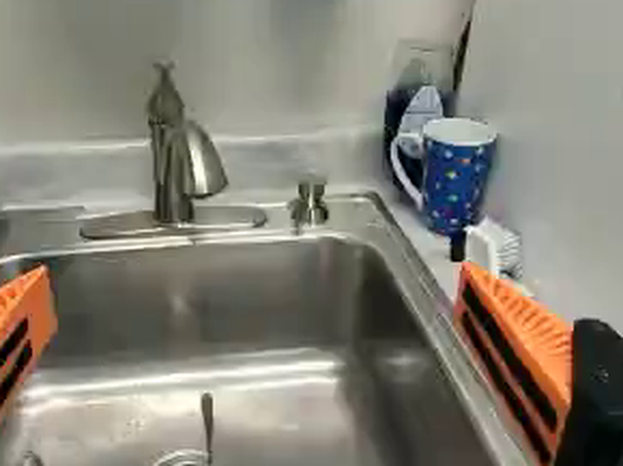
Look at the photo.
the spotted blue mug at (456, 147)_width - 13 cm
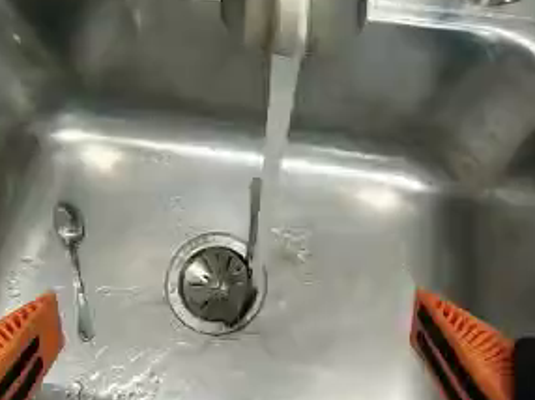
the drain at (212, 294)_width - 10 cm
